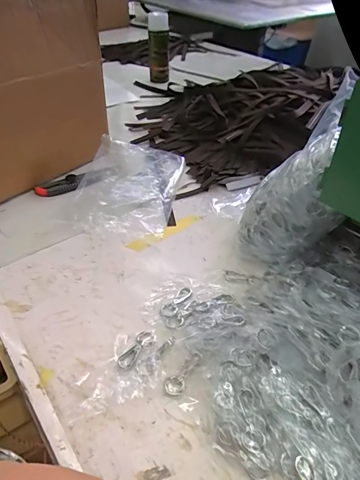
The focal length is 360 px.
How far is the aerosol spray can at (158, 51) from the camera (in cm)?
111.0
